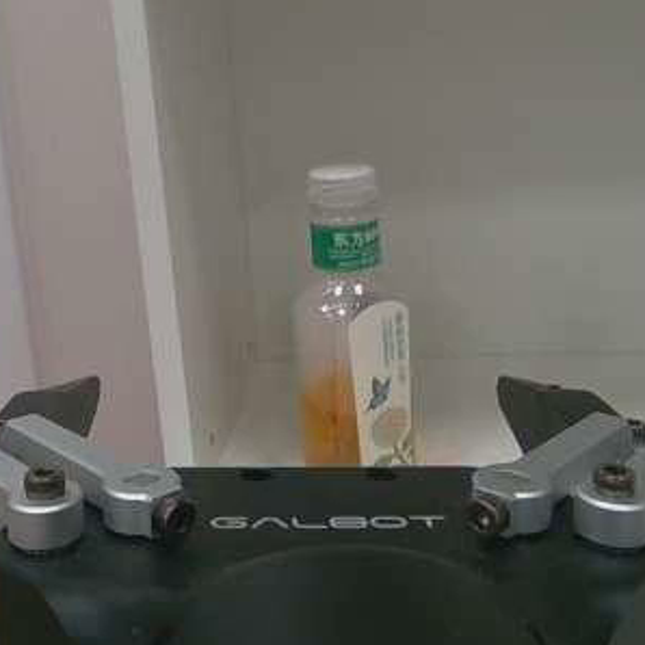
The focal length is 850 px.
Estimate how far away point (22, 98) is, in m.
0.743
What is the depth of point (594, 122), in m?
0.657
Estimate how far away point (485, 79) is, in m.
0.663
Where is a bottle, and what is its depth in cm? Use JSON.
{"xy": [347, 321], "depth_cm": 48.9}
